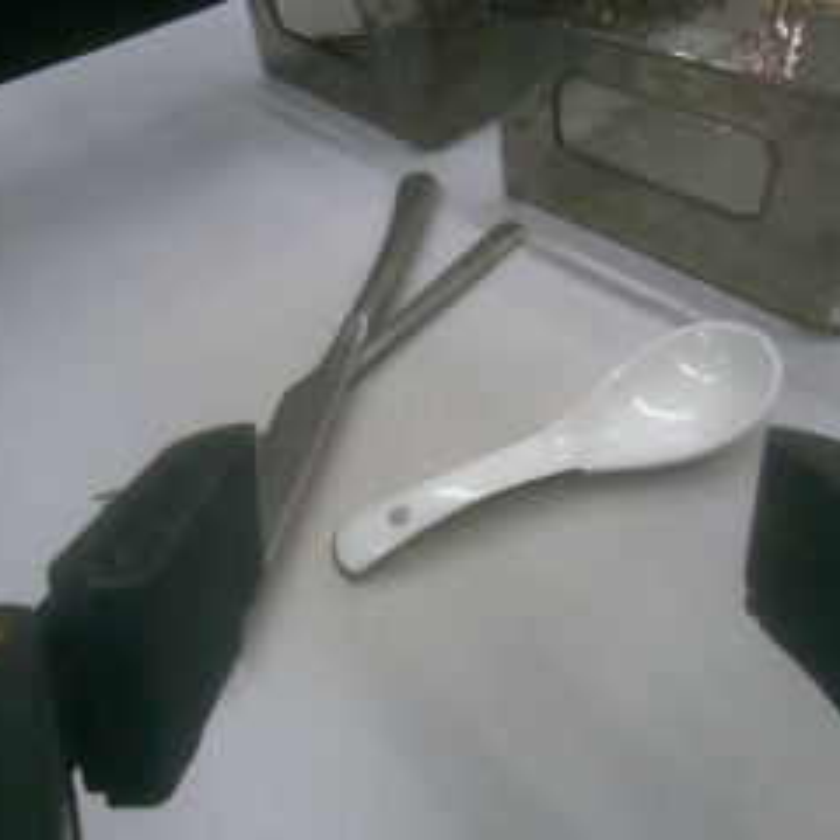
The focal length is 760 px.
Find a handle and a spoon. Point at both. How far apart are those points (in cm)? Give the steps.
Handle: pixel (379, 533), depth ≈ 20.6 cm
Spoon: pixel (687, 393), depth ≈ 22.6 cm
Difference across the image ≈ 9.8 cm
Depth difference = 22.6 − 20.6 = 2.0 cm
Distance = √(difference across the image² + depth difference²) = √(9.8² + 2.0²) = 10.0 cm
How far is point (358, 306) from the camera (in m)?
0.27
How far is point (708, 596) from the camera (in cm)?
19.1
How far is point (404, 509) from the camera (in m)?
0.21
